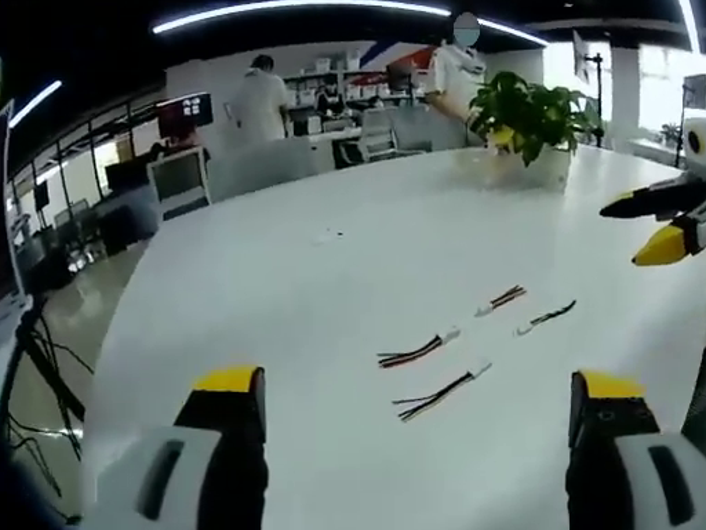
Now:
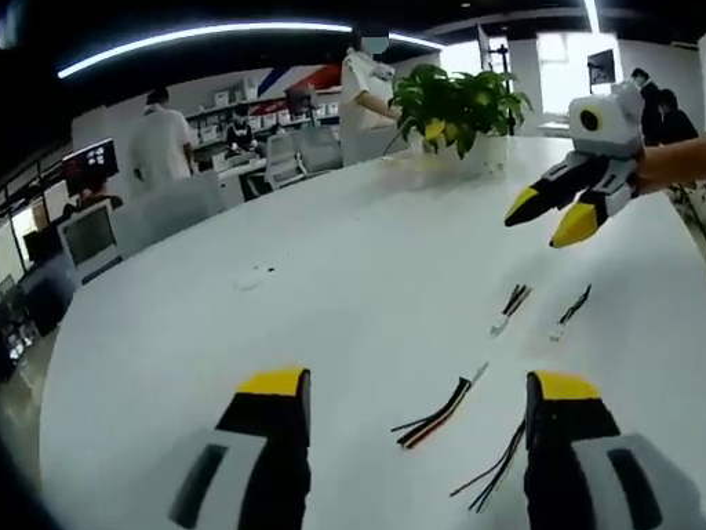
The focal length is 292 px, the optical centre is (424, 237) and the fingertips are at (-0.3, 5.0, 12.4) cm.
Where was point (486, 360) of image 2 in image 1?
[459, 328]
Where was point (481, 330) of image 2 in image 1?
[468, 308]
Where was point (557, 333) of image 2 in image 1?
[525, 329]
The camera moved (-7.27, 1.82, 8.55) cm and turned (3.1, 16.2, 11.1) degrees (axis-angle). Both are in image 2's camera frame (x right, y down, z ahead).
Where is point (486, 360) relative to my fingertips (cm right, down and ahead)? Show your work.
Same point in image 1: (459, 328)
Lens distortion: small
With the camera's turn undone = (459, 328) rotated by (-3.1, -16.2, -11.1) degrees = (395, 345)
Parallax in x = 395 - 486 = -91 px
Pixels from centre = 395 - 424 = -29 px
Depth = (focal length × move right - pixels from centre × move ahead) / parallax = (292 × (-7.27) - (-29) × 8.55) / (-91) = (-2122.84 - (-247.95)) / (-91) = -1874.89 / (-91) = 20.6 cm
Right of the camera ≈ 4.7 cm
Down from the camera ≈ 9.3 cm
Offset = (right, down, depth) - fingertips = (4.7, 9.3, 20.6) - (-0.3, 5.0, 12.4) = (5.0, 4.3, 8.2) cm
Would the fingertips close on that exact spot? no
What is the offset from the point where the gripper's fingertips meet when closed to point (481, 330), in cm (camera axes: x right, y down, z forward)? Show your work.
Same point in image 1: (468, 308)
Lens distortion: small
With the camera's turn undone = (468, 308) rotated by (-3.1, -16.2, -11.1) degrees = (400, 322)
Parallax in x = 400 - 481 = -81 px
Pixels from centre = 400 - 424 = -24 px
Depth = (focal length × move right - pixels from centre × move ahead) / parallax = (292 × (-7.27) - (-24) × 8.55) / (-81) = (-2122.84 - (-205.2)) / (-81) = -1917.64 / (-81) = 23.7 cm
Right of the camera ≈ 4.9 cm
Down from the camera ≈ 7.9 cm
Offset = (right, down, depth) - fingertips = (4.9, 7.9, 23.7) - (-0.3, 5.0, 12.4) = (5.2, 2.9, 11.3) cm
Would the fingertips close on that exact spot? no
